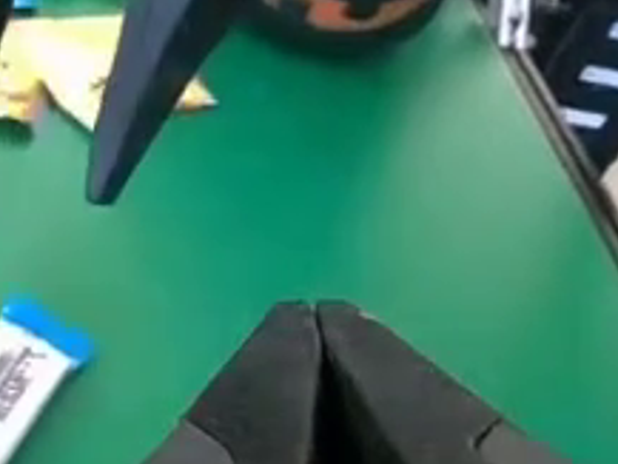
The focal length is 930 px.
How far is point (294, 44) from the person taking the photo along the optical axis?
0.49m

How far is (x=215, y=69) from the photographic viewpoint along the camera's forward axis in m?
0.47

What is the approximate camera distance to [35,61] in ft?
1.36

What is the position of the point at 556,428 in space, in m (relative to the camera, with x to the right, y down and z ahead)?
(0.096, 0.077, 0.375)

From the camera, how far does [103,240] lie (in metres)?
0.36

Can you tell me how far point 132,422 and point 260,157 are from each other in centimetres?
16.1

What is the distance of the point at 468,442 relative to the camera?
7.2 cm

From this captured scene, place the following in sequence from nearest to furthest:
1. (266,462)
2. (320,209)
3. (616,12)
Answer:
(266,462) < (320,209) < (616,12)

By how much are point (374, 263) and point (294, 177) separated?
5.7 centimetres

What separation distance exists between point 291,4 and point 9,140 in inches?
6.53

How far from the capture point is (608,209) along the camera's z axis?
19.57 inches

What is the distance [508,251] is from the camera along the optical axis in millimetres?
445

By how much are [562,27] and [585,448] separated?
0.43 meters

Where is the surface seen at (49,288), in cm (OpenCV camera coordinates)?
(-9.6, 2.1, 33.6)

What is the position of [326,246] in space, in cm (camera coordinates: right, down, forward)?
(0.7, 0.6, 40.4)

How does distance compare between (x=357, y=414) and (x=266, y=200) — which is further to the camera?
(x=266, y=200)

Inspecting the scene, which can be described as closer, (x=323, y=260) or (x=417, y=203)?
(x=323, y=260)

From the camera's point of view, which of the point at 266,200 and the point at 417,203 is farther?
the point at 417,203

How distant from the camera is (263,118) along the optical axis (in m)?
0.45

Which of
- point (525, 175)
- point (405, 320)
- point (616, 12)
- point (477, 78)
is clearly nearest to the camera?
point (405, 320)

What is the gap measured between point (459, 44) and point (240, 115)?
19.0 cm

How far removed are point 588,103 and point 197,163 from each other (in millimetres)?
460

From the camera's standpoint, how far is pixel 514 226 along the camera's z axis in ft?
1.51
